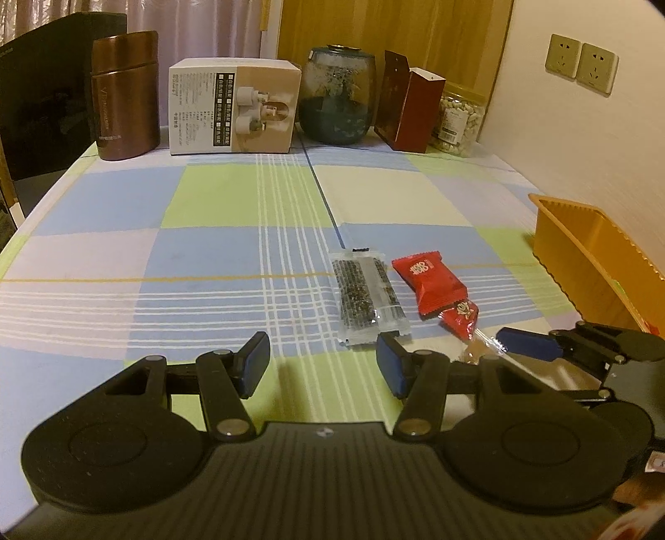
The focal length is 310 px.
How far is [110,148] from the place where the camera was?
0.362 meters

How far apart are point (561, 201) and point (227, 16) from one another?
1321 millimetres

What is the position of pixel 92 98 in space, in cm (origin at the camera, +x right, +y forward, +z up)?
(-33.8, 31.1, 24.1)

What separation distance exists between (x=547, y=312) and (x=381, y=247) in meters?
0.186

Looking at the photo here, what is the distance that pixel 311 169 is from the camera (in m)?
0.412

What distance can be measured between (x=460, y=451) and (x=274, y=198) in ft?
1.058

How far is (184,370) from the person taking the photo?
9.3cm

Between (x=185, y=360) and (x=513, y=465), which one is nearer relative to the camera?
(x=513, y=465)

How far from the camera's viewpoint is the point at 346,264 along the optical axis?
0.244m

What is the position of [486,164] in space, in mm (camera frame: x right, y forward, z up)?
(332, 555, 203)

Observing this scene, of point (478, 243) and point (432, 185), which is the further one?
point (432, 185)

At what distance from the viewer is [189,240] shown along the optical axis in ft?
0.877

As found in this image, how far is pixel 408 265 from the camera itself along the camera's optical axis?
0.259m

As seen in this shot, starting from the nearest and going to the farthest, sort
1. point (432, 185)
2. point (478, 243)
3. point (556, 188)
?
point (478, 243), point (432, 185), point (556, 188)

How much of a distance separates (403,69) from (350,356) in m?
0.461

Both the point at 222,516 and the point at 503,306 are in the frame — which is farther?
the point at 503,306

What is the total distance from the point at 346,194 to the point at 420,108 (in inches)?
9.44

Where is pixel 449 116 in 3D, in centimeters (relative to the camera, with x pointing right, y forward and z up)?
(23.9, 51.1, 28.0)

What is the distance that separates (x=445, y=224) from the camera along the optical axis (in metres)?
0.347

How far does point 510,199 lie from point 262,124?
0.407 meters

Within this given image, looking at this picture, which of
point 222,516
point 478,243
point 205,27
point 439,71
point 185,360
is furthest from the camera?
point 205,27

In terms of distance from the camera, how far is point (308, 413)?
0.167m

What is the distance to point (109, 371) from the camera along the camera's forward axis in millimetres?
158
